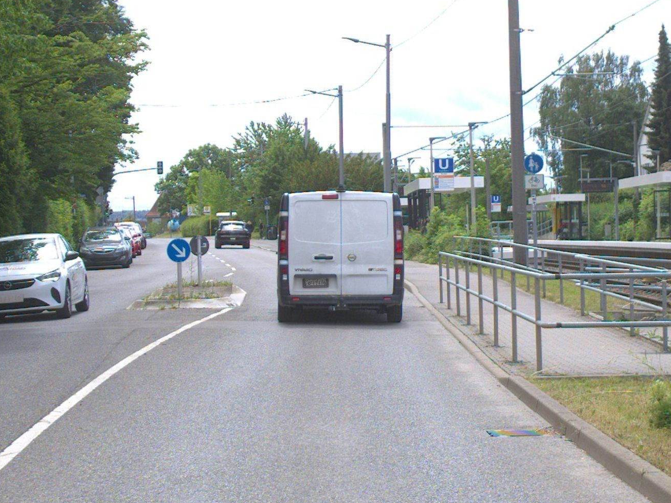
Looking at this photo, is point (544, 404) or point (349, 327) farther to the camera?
point (349, 327)

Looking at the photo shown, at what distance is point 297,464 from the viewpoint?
10963mm

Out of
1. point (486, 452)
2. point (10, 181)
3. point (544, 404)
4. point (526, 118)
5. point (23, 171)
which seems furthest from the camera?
point (23, 171)

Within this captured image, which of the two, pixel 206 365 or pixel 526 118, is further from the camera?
pixel 526 118

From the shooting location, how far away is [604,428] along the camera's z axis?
39.2 feet

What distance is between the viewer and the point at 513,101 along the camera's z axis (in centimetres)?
4827

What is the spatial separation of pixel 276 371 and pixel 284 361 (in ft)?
2.74

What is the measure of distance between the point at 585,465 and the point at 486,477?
79cm

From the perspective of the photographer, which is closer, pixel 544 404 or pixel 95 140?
pixel 544 404

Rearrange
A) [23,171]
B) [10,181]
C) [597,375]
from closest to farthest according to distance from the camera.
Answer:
[597,375]
[10,181]
[23,171]

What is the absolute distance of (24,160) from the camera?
59309 mm

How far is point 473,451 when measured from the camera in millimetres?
11663

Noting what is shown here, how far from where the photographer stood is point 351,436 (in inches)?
491

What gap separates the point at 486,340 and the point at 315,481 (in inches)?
456

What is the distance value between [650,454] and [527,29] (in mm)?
38200

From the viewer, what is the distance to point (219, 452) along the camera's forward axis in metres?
11.6

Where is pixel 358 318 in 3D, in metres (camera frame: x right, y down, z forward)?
(0.35, 1.01, 26.81)

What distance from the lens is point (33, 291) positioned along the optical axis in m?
28.6

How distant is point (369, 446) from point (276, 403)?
2820 millimetres

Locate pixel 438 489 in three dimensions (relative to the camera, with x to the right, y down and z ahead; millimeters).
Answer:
(599, 1370, 10212)

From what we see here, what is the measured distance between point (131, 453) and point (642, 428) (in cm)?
341

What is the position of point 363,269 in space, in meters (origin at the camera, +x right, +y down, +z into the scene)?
(0.39, 0.25, 24.66)

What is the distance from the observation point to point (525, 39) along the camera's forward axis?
48.0m
